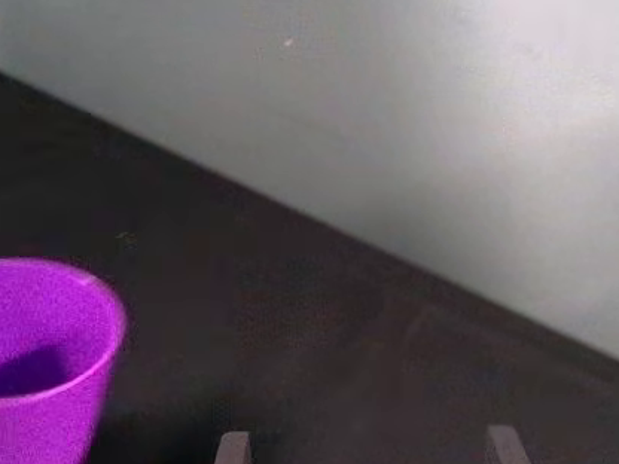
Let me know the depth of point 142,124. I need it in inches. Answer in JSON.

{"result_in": 34.0}

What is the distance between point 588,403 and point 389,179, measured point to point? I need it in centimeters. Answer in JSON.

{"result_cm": 42.9}

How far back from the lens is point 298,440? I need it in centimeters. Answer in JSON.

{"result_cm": 29.0}

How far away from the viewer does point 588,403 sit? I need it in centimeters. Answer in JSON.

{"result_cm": 35.7}

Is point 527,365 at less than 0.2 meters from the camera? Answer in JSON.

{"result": false}

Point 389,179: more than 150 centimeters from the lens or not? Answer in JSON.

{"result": false}

